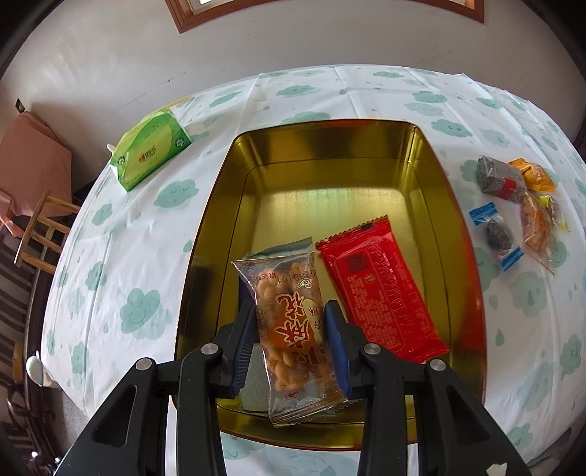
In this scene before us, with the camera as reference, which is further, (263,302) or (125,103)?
(125,103)

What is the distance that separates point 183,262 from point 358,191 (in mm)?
179

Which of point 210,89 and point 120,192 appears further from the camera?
point 210,89

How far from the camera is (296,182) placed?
0.711 ft

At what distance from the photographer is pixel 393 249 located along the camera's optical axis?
0.496 ft

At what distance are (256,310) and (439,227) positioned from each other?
149mm

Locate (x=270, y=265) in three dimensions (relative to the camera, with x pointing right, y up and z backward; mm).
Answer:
(-13, -10, -129)

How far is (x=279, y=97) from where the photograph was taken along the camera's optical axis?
0.322 metres

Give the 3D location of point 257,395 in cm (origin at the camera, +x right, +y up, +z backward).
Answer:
(-2.1, -9.1, -11.8)

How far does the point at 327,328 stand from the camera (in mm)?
105

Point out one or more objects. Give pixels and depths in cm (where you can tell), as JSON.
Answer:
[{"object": "gold tin", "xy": [429, 172], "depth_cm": 15.9}, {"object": "blue-and-white packet", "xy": [278, 251]}, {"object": "red packet", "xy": [381, 289], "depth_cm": 14.0}, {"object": "clear twist-snack pack", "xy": [293, 330]}, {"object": "bench", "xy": [41, 263]}, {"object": "green tissue pack", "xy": [150, 150], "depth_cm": 26.5}]

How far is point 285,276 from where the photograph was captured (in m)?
0.125

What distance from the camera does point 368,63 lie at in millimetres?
780

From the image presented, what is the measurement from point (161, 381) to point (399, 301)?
0.454 feet

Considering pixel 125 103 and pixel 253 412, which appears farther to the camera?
pixel 125 103

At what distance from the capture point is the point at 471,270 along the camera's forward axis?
10.2 cm

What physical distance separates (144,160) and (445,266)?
389mm

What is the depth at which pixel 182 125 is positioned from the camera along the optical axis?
0.356 metres
